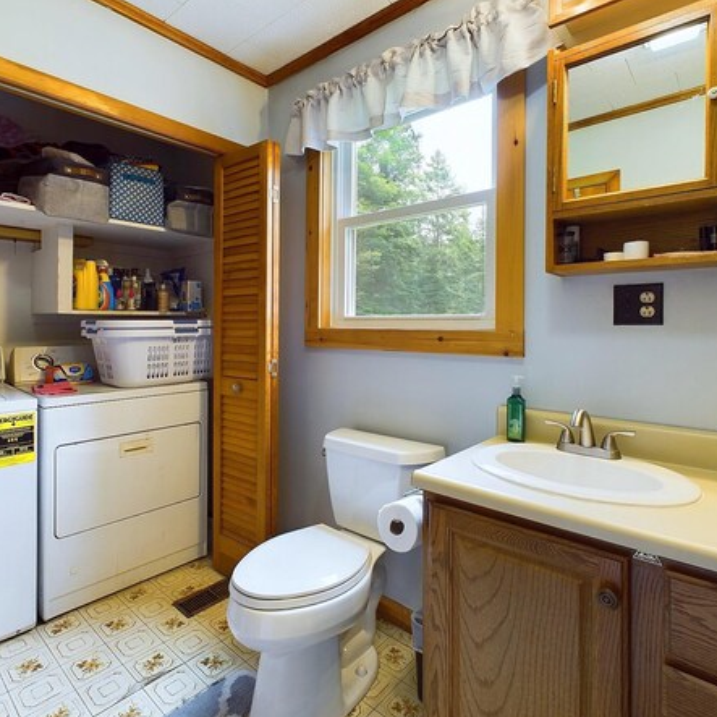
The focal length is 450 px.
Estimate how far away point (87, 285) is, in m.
2.246
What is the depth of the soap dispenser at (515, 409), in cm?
140.1
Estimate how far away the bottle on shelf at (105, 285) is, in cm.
231.4
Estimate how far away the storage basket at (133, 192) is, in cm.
217.4
